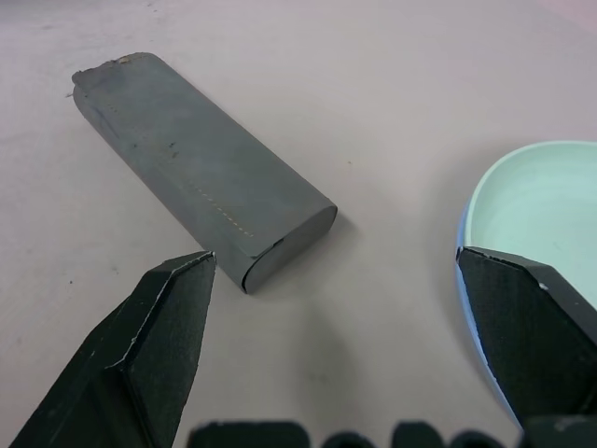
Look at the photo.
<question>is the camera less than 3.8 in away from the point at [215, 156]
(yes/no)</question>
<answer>No.</answer>
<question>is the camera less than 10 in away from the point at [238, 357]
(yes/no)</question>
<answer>Yes.</answer>
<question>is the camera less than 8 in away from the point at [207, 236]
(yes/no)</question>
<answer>Yes.</answer>
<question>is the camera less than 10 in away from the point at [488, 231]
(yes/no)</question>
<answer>Yes.</answer>
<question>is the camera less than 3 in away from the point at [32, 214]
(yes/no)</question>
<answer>No.</answer>
